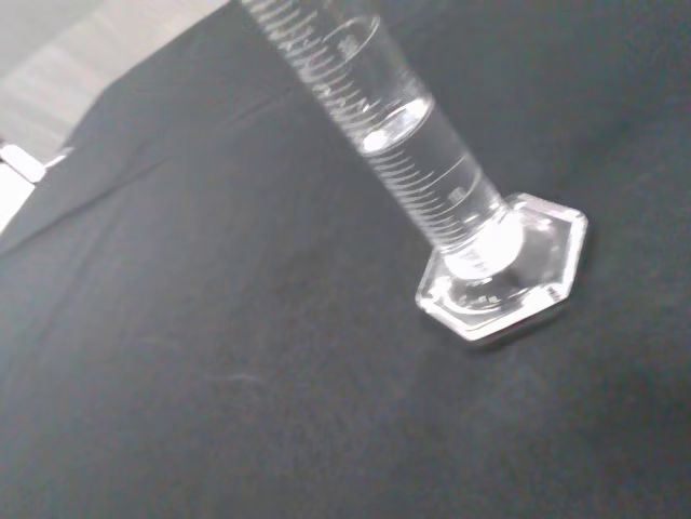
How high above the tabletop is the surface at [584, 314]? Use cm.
0.0 centimetres
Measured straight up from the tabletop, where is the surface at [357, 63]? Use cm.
9.6 centimetres
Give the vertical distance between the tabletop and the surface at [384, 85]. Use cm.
8.6 centimetres
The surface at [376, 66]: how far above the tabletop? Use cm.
9.2 centimetres
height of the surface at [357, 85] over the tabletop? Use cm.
9.1 centimetres
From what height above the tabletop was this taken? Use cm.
16.1 centimetres
